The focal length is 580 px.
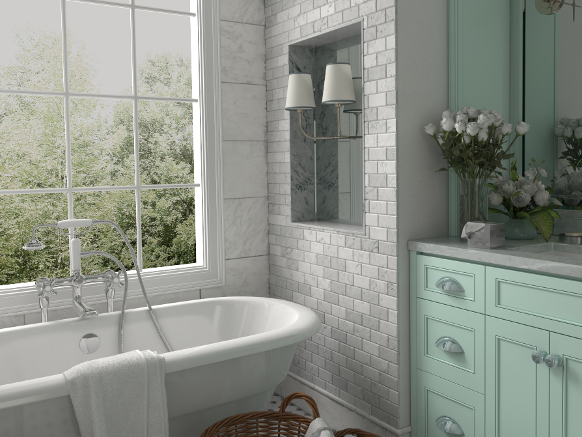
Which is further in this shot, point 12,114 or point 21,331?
point 12,114

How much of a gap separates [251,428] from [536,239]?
161cm

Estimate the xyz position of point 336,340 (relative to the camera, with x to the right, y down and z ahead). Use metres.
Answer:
(0.25, 0.69, 3.28)

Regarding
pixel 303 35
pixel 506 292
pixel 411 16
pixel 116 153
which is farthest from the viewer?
pixel 116 153

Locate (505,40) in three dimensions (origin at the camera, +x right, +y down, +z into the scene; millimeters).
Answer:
(1153, -955, 3075)

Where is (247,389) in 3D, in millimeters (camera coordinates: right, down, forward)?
(-199, 768, 2637)

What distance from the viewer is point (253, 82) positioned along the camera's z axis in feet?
12.1

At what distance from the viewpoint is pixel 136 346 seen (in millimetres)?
3066

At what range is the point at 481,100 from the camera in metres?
3.00

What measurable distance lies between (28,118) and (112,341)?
5644mm

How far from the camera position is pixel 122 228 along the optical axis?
8.43 meters

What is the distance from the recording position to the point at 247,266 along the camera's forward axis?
12.3ft

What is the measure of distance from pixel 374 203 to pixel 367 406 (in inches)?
42.4

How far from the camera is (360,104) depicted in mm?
3245

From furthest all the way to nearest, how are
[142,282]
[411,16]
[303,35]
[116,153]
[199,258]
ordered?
[116,153] > [199,258] > [303,35] > [142,282] > [411,16]

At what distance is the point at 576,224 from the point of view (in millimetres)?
2866

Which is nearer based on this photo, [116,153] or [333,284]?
[333,284]

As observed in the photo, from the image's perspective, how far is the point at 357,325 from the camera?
3.11m

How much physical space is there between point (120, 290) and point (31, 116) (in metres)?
5.30

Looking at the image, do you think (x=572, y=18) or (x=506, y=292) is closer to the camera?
(x=506, y=292)

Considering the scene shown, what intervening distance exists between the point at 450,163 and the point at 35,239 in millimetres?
2069

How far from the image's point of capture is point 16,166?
7588 millimetres

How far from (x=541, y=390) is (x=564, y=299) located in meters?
0.38
